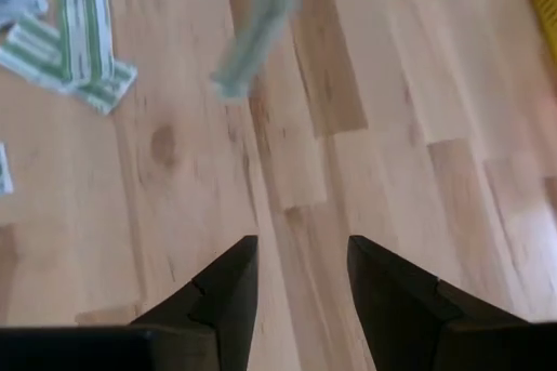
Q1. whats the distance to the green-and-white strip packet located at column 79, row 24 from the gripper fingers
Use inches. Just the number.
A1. 9.9

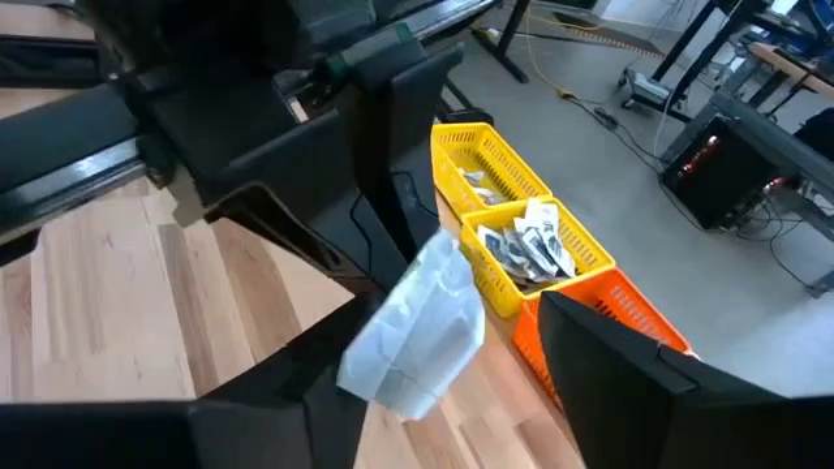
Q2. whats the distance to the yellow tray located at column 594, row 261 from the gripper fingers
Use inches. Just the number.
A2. 16.5

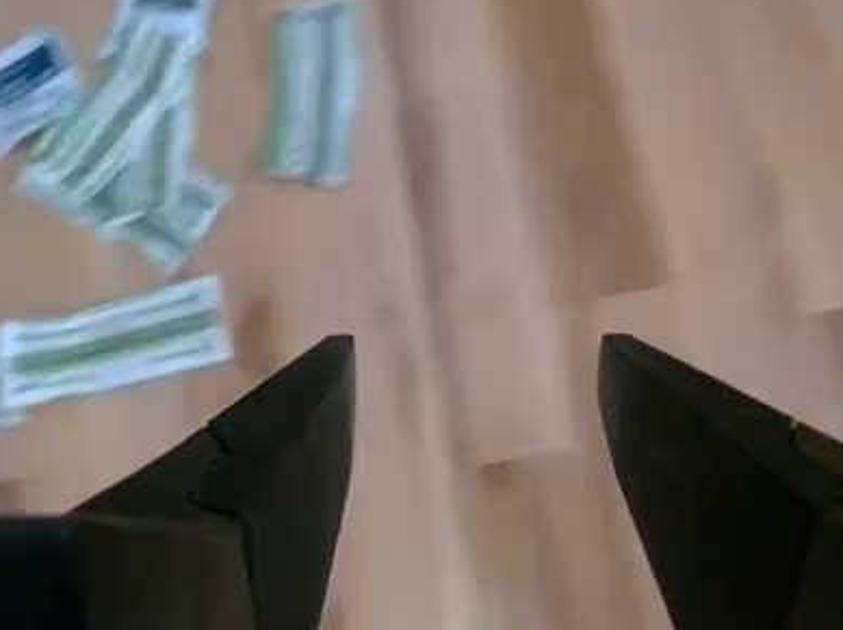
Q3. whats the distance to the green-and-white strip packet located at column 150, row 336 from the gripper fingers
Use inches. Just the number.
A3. 7.9

